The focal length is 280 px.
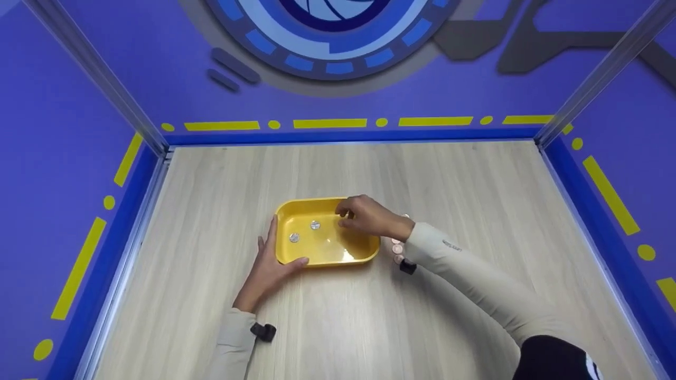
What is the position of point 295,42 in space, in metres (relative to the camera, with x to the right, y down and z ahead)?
(-0.087, -0.319, 0.624)

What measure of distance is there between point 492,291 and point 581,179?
22.78 inches

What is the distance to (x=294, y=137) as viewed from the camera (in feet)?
2.833

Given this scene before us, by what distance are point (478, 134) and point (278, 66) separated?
2.097 feet

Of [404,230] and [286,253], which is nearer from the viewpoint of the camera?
[404,230]

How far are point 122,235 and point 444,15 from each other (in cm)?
94.6

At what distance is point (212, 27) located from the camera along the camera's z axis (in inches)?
23.17

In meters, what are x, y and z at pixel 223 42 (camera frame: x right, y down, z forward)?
(-0.243, -0.316, 0.618)

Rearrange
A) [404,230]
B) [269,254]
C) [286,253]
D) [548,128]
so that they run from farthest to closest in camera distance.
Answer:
[548,128]
[286,253]
[269,254]
[404,230]

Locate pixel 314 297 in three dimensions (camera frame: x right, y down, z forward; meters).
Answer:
(-0.045, 0.255, 0.630)

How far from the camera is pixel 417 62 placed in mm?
678

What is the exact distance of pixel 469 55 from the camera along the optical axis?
0.657m

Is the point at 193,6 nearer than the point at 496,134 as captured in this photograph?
Yes

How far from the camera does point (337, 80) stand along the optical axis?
72.1cm

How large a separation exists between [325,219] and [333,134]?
0.932 ft

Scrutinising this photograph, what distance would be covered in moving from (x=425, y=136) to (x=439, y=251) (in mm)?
475

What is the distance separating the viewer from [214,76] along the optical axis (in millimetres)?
689

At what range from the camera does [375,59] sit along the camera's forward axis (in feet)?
2.189

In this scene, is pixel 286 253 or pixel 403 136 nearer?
pixel 286 253

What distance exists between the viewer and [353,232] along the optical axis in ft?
2.286

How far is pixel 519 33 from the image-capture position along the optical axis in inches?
24.25

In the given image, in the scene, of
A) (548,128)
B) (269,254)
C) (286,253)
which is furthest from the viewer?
(548,128)

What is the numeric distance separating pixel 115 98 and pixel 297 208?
53.5cm
